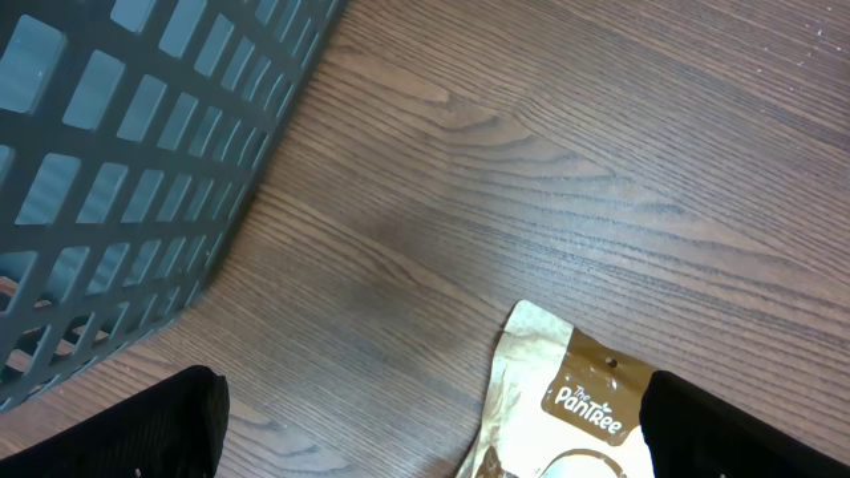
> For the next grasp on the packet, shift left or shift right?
Right
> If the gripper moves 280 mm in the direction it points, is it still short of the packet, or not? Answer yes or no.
No
